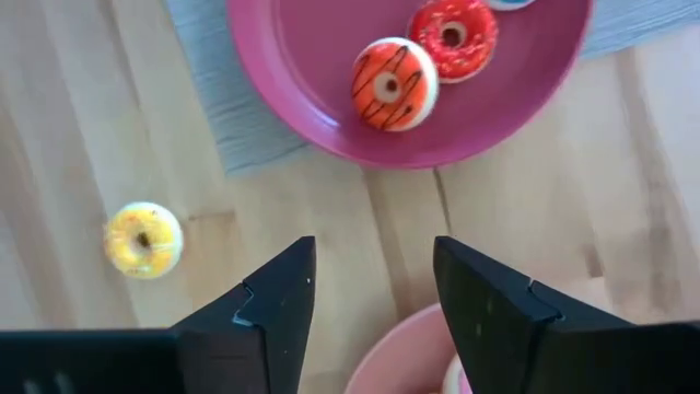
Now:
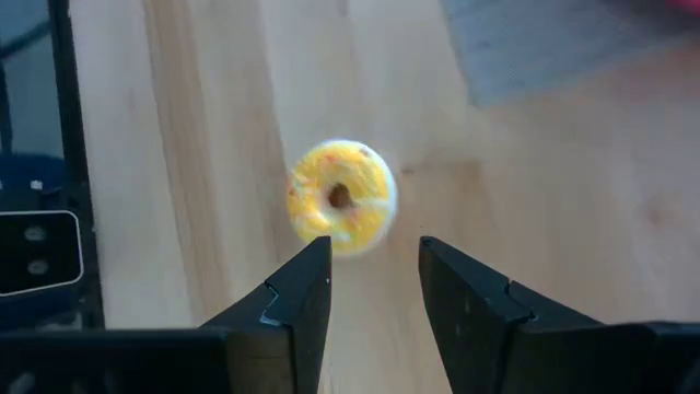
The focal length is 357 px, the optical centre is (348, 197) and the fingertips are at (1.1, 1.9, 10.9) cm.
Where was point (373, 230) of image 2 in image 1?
[165, 262]
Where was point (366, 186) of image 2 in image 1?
[159, 235]
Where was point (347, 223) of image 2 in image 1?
[147, 260]
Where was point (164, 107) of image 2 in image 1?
out of view
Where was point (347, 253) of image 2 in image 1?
[148, 278]
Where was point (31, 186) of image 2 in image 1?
out of view
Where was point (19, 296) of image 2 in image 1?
out of view
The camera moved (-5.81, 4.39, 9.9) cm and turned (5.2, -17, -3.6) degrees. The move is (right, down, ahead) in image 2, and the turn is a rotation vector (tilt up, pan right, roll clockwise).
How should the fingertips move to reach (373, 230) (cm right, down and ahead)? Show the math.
In image 1: (165, 262)
Lens distortion: small
Corrected for the turn = (165, 262) rotated by (-5.2, 17, 3.6) degrees = (278, 280)
Parallax in x = 278 - 373 = -95 px
Pixels from centre = 278 - 348 = -70 px
Depth = (focal length * move right - pixels from centre * move ahead) / parallax = (357 * (-5.81) - (-70) * 9.9) / (-95) = (-2074.17 - (-693)) / (-95) = -1381.17 / (-95) = 14.5 cm
Right of the camera = (x - centre x) * depth / focal length = (373 - 348) * 14.5 / 357 = 1.0 cm
Down from the camera = (y - centre y) * depth / focal length = (230 - 197) * 14.5 / 357 = 1.3 cm
Offset = (right, down, depth) - fingertips = (1.0, 1.3, 14.5) - (1.1, 1.9, 10.9) = (-0.1, -0.6, 3.6) cm
Between the fingers? no
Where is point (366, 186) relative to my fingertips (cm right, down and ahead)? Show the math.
In image 1: (159, 235)
Lens distortion: small
Corrected for the turn = (159, 235) rotated by (-5.2, 17, 3.6) degrees = (275, 255)
Parallax in x = 275 - 366 = -91 px
Pixels from centre = 275 - 348 = -73 px
Depth = (focal length * move right - pixels from centre * move ahead) / parallax = (357 * (-5.81) - (-73) * 9.9) / (-91) = (-2074.17 - (-722.7)) / (-91) = -1351.47 / (-91) = 14.9 cm
Right of the camera = (x - centre x) * depth / focal length = (366 - 348) * 14.9 / 357 = 0.8 cm
Down from the camera = (y - centre y) * depth / focal length = (186 - 197) * 14.9 / 357 = -0.5 cm
Offset = (right, down, depth) - fingertips = (0.8, -0.5, 14.9) - (1.1, 1.9, 10.9) = (-0.3, -2.4, 4.0) cm
Between the fingers? no
